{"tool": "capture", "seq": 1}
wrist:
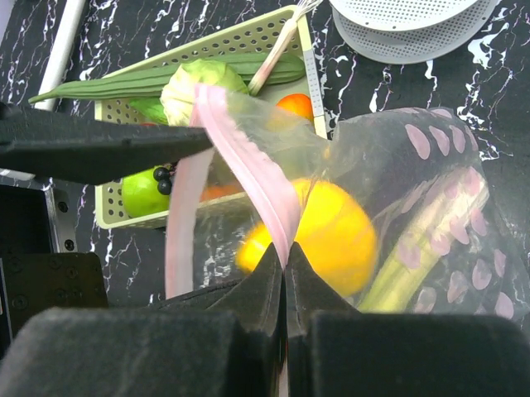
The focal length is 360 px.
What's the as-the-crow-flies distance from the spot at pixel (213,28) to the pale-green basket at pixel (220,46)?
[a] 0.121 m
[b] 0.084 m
[a] 0.121 m
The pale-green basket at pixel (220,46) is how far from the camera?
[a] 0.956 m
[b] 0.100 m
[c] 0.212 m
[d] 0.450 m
[d] 0.450 m
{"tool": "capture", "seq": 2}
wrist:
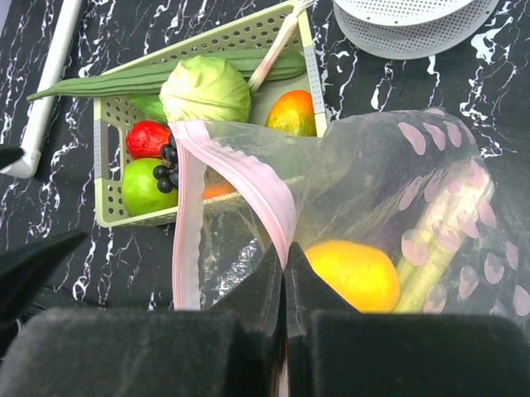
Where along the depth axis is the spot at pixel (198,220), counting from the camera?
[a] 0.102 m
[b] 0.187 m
[b] 0.187 m
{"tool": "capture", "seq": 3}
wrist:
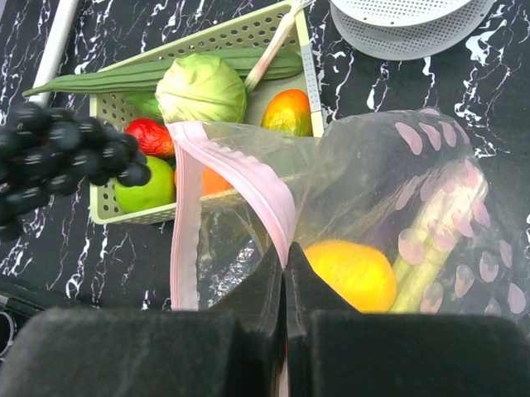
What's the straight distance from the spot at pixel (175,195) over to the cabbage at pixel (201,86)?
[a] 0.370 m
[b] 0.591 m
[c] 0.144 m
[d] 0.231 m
[c] 0.144 m
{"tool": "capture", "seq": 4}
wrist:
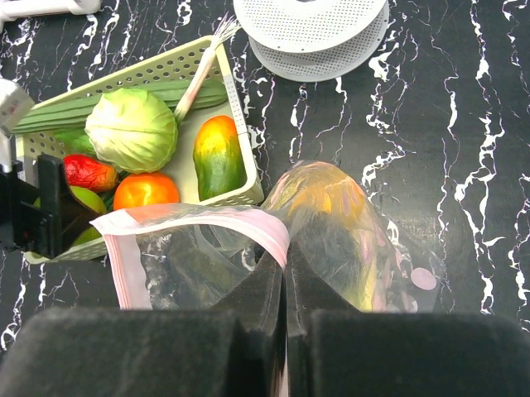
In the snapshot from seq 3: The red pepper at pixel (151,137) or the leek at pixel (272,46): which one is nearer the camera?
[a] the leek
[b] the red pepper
[a] the leek
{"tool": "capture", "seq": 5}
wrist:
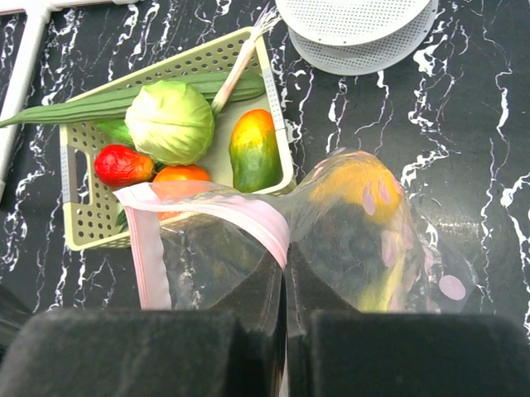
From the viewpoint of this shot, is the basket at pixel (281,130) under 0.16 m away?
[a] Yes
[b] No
[b] No
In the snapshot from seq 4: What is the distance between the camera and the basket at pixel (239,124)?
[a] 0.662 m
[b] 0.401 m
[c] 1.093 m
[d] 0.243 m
[b] 0.401 m
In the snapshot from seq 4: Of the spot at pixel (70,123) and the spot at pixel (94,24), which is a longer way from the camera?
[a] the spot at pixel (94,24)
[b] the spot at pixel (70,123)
[a] the spot at pixel (94,24)
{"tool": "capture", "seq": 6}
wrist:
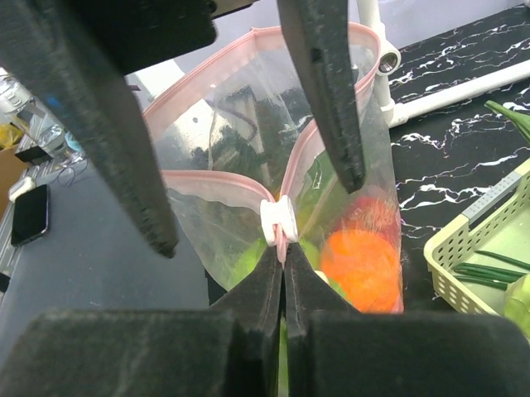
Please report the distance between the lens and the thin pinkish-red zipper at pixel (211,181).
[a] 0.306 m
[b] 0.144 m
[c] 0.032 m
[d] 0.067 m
[b] 0.144 m
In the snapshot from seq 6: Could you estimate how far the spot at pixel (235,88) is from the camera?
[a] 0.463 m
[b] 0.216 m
[b] 0.216 m
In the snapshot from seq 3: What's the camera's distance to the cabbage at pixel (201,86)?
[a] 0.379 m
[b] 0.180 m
[a] 0.379 m
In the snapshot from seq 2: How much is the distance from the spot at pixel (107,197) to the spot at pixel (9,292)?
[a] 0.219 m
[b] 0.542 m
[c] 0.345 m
[a] 0.219 m
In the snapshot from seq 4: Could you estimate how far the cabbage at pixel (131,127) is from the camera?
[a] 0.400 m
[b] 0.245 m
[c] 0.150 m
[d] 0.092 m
[a] 0.400 m
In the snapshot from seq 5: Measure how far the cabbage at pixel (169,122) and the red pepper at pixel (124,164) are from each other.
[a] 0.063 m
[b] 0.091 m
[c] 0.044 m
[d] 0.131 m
[d] 0.131 m
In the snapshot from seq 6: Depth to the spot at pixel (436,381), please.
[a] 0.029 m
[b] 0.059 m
[a] 0.029 m
